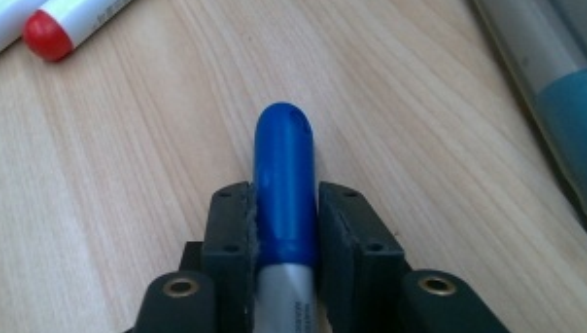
Query: In this photo, does the surface at 22,0 lie less than 5 centimetres from the point the shot was taken from? True or false?
Result: false
Query: Quick one: depth of the blue marker at 284,189, in centimeters? Tell me briefly.
Result: Estimated at 9.4 centimetres.
Query: Now determine: the surface at 0,258 or the surface at 321,34, which is farther from the camera? Tell me briefly.
Result: The surface at 321,34 sits farther back.
Query: Depth reading at the surface at 451,254, in centimeters? Tell me briefly.
Result: Roughly 11.7 centimetres from the viewpoint.
Query: Can you tell how far the surface at 212,158 is from the camera, in centimeters? Tell me briefly.
Result: Around 12.3 centimetres.
Query: Estimate depth: the surface at 451,117. (in centimeters) Tell me briefly.
Result: Estimated at 13.9 centimetres.
